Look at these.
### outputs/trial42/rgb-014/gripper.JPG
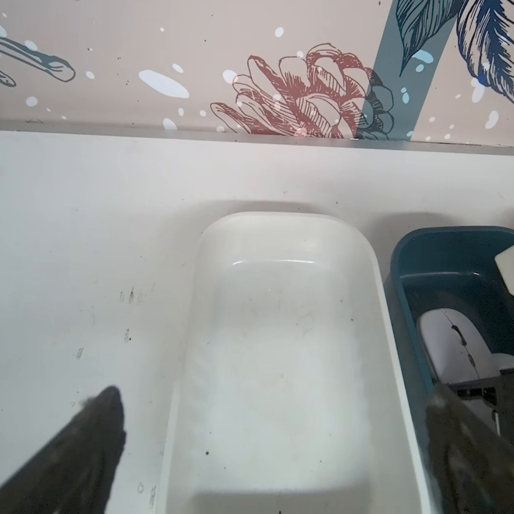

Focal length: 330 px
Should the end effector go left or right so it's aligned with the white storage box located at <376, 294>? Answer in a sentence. I'd say right.
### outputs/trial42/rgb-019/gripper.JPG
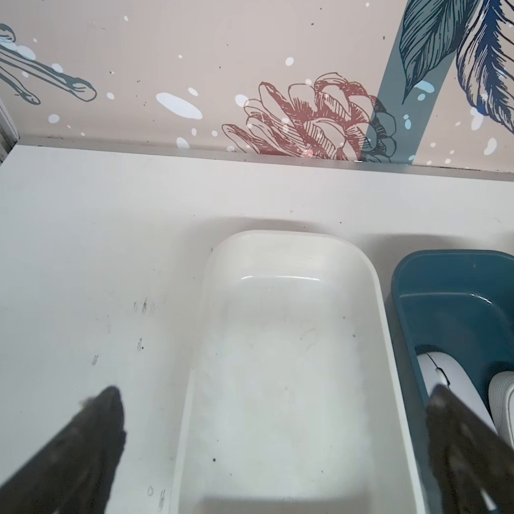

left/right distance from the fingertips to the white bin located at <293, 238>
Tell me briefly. Roughly 2.2 cm right for the white bin located at <293, 238>.
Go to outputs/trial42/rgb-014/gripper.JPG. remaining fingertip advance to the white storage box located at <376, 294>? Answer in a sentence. I'd say 15.6 cm.
